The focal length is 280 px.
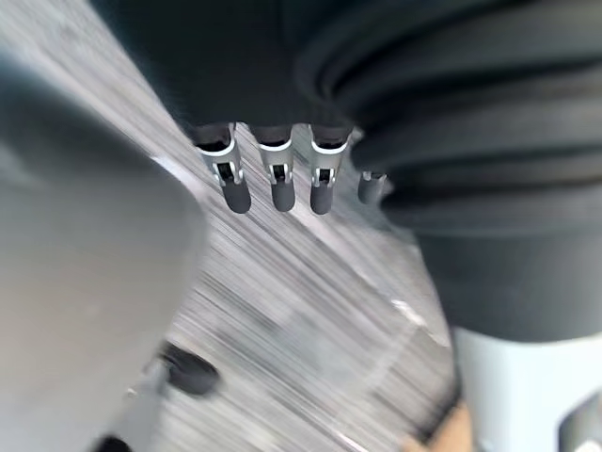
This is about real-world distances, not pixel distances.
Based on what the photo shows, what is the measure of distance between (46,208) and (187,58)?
7.9 centimetres

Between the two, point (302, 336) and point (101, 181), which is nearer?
point (101, 181)

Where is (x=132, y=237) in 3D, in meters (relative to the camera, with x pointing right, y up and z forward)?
(-0.078, -0.001, 0.125)

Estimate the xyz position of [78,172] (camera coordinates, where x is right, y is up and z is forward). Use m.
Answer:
(-0.089, 0.024, 0.110)

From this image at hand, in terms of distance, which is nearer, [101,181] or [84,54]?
[101,181]

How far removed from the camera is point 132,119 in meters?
0.536

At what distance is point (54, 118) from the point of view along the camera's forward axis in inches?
4.33

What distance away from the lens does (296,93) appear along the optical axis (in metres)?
0.072

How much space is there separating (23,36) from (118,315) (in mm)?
676

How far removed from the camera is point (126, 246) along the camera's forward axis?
123 mm

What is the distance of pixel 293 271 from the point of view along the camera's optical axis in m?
0.623

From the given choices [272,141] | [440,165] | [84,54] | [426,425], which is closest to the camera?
[440,165]

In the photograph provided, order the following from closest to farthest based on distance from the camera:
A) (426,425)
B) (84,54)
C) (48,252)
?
(48,252), (84,54), (426,425)

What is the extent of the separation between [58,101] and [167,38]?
0.306 ft

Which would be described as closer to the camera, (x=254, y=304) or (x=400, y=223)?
(x=400, y=223)

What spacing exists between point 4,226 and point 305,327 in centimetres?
59.5

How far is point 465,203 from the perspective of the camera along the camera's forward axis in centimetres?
5.4

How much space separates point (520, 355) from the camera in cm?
6.4

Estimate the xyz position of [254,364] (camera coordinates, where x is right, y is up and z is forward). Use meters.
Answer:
(-0.120, -0.284, 0.624)

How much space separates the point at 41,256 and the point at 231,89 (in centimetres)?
8.8

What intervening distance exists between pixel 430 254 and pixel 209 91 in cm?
7.0

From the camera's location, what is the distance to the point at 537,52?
0.040m

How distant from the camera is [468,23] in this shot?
4.2cm
